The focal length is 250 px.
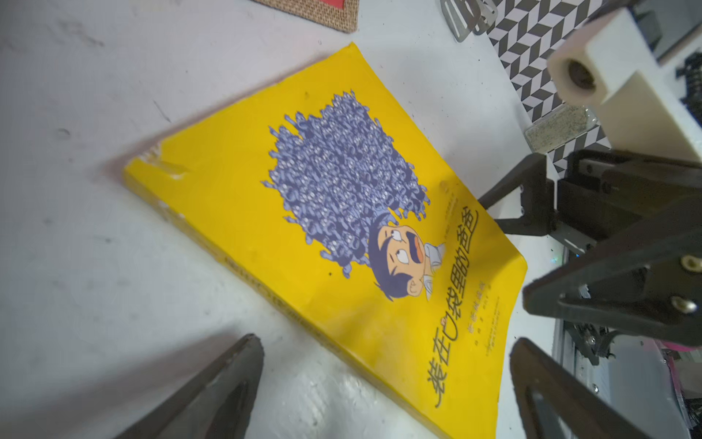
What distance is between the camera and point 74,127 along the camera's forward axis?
0.282 ft

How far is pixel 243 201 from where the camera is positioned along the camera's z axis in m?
0.100

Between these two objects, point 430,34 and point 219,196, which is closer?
point 219,196

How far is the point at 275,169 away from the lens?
0.369 feet

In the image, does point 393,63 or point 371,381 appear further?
point 393,63

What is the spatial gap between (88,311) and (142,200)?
0.038 meters

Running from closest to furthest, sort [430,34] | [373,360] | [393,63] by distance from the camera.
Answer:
[373,360], [393,63], [430,34]

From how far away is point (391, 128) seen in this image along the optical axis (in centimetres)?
17.3

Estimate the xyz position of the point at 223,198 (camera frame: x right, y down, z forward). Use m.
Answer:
(-0.054, -0.010, 0.095)

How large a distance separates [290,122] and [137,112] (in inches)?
2.38

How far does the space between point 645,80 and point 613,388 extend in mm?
365

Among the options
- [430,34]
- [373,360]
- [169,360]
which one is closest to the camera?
[169,360]

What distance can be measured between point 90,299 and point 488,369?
202 mm

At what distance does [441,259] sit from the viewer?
165mm

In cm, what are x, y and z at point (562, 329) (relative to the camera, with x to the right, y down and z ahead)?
(22.9, 11.0, 28.0)

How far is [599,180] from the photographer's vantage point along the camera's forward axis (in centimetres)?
16.3

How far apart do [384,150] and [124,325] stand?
146mm

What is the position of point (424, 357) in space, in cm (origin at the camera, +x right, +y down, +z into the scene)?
(3.4, 6.6, 13.3)

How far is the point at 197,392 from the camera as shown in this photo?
0.064 meters

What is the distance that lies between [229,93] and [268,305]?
0.099 metres

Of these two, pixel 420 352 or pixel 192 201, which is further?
pixel 420 352

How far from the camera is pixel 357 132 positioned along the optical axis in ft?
0.500

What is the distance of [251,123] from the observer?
112 mm
